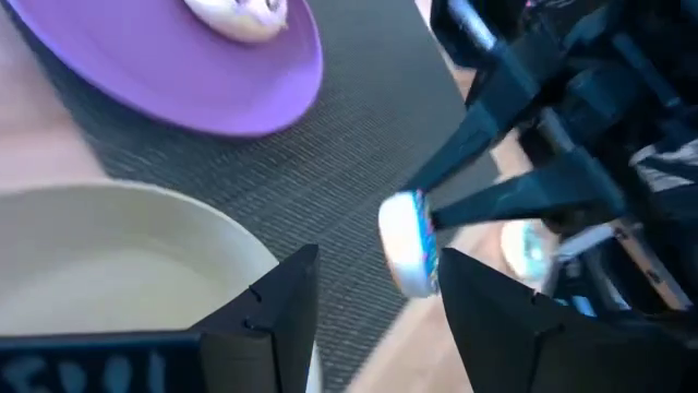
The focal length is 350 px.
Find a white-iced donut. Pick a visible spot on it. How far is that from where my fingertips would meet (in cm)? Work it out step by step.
Where the fingertips would meet: at (384, 262), depth ≈ 11.0 cm
White-iced donut: at (248, 21), depth ≈ 23.4 cm
Forward = object depth - fingertip depth = 23.4 - 11.0 = 12.4 cm
Right of the fingertips ≈ -8.0 cm
Down from the fingertips ≈ -13.8 cm
Distance = √(forward² + right² + down²) = √(12.4² + (-8.0)² + (-13.8)²) = 20.2 cm
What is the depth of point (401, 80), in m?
0.419
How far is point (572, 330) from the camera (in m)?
0.061
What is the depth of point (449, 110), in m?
0.488
